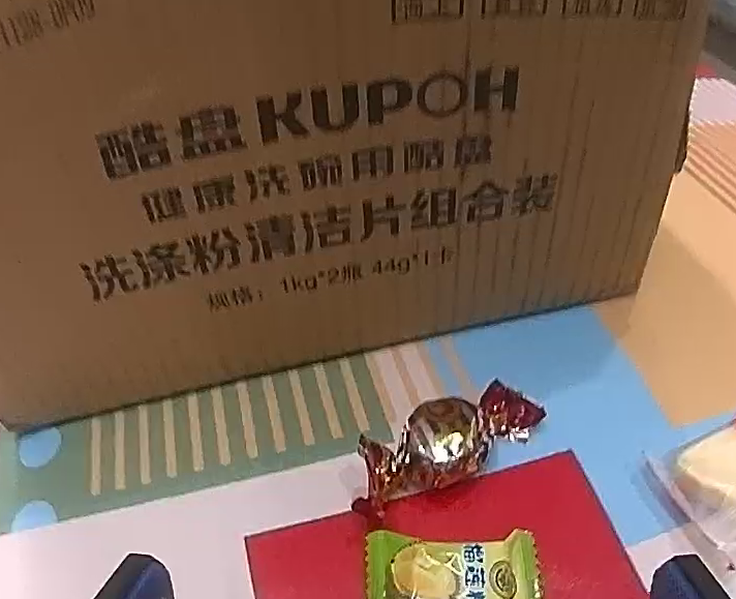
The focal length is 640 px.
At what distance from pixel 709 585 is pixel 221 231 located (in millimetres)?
140

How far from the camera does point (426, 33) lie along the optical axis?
142 millimetres

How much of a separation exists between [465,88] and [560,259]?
0.074 m

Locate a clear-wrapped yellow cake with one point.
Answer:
[730, 485]

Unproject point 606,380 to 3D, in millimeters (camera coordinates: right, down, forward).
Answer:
(78, 25, 198)

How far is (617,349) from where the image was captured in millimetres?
208

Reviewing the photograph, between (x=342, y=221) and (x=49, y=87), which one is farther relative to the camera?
(x=342, y=221)

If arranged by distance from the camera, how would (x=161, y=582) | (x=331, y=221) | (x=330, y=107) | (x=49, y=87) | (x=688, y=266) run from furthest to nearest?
1. (x=688, y=266)
2. (x=331, y=221)
3. (x=330, y=107)
4. (x=49, y=87)
5. (x=161, y=582)

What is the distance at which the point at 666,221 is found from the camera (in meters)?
0.266

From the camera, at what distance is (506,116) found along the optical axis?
0.161m

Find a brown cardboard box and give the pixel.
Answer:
(275, 118)

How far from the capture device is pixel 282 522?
0.168 meters

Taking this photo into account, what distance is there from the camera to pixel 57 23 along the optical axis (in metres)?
0.119

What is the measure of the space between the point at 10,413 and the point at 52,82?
4.45 inches

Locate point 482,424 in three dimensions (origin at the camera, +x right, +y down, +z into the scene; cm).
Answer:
(3.1, 3.4, 17.1)

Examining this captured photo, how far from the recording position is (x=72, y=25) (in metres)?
0.120

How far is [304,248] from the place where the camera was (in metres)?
0.176

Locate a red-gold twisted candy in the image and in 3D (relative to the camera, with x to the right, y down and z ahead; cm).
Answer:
(440, 449), at (1.9, 3.9, 16.3)

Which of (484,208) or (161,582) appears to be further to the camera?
(484,208)

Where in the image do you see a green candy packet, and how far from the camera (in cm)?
[456,591], 13.5 cm

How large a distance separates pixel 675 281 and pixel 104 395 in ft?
0.706
